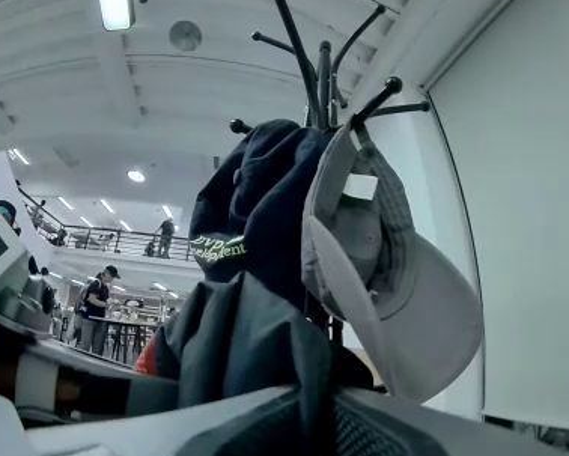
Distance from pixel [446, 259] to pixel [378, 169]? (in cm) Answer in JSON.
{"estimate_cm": 13.3}
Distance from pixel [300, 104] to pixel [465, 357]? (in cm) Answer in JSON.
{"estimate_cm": 220.9}
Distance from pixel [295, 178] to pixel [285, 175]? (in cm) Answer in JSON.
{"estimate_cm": 2.2}
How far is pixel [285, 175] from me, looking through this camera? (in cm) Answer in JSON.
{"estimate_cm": 24.4}
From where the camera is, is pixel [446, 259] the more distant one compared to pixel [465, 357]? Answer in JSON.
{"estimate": true}
